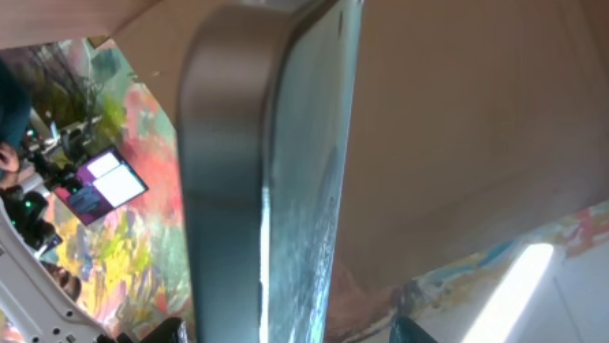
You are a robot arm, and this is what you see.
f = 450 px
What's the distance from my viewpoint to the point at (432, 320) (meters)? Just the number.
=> 2.937
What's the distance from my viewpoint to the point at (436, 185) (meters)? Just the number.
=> 0.921
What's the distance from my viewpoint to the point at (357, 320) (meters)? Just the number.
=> 2.976
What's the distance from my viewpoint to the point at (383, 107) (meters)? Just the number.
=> 0.876
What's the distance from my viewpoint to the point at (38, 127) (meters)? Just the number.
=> 2.030
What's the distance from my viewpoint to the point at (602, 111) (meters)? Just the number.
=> 0.830
